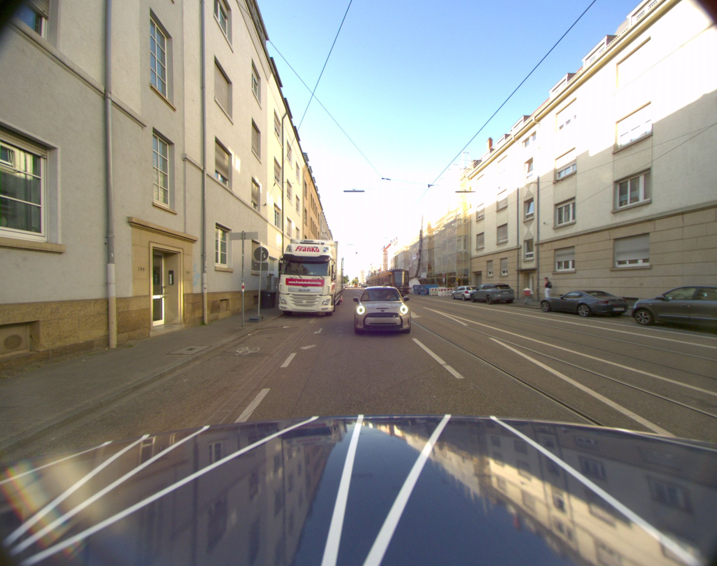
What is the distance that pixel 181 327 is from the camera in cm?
808

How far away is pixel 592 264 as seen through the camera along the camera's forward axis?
1549 centimetres

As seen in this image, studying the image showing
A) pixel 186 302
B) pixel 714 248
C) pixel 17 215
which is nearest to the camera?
pixel 17 215

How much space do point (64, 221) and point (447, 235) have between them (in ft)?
111

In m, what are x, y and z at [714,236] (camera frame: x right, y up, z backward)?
(14.43, 1.88, -10.25)

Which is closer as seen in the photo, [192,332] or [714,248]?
[192,332]

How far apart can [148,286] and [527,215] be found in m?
25.3

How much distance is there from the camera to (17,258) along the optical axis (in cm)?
411

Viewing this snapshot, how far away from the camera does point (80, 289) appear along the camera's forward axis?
5.10 meters

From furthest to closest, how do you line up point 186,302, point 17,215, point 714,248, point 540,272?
1. point 540,272
2. point 714,248
3. point 186,302
4. point 17,215

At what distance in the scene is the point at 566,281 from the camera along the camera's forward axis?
1733 cm

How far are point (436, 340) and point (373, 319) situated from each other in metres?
1.91

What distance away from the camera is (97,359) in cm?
527

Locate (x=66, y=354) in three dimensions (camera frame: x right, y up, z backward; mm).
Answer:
(-5389, -1324, -4797)

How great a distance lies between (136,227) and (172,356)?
326cm

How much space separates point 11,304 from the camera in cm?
408

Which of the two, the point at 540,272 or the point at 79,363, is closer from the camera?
the point at 79,363

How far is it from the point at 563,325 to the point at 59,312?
46.8 ft

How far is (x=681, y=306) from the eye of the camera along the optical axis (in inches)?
331

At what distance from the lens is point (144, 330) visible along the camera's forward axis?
6.57 meters

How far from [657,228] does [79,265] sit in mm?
21166

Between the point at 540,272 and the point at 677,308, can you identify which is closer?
the point at 677,308

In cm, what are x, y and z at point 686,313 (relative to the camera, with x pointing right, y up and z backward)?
(1073, -100, -825)
